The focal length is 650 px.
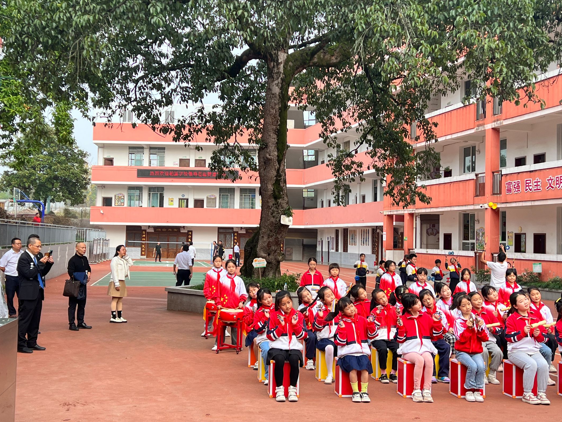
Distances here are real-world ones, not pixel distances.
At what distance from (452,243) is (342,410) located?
25.4 metres

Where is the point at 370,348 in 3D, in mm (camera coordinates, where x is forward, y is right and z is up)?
(9283, 1286, -1964)

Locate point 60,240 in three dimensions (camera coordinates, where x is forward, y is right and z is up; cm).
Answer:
(3248, -1087, -147)

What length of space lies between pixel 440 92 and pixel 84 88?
938cm

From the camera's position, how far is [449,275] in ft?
61.2

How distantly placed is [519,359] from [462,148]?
77.3ft

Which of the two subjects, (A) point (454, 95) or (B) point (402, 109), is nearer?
(B) point (402, 109)

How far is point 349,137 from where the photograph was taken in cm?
4445

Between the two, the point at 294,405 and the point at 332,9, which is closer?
the point at 294,405

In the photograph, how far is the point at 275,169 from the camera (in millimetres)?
15977

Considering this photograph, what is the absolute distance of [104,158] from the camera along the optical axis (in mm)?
54016

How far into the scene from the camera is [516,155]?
26.3 m

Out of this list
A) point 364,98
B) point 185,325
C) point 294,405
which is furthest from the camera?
point 364,98

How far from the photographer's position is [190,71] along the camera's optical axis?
17.1 meters

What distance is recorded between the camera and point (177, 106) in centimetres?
5665

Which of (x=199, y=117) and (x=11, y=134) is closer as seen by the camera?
(x=199, y=117)

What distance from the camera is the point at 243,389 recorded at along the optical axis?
8368 mm

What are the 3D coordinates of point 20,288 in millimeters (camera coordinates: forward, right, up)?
(10597, -4189, -1241)

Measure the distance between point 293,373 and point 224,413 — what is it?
1.15 metres

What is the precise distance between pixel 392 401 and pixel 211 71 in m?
11.0

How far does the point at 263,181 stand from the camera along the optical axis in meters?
16.0

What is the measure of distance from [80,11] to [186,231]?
42.7 metres

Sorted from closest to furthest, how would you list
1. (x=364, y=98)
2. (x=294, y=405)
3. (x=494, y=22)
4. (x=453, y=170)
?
(x=294, y=405), (x=494, y=22), (x=364, y=98), (x=453, y=170)
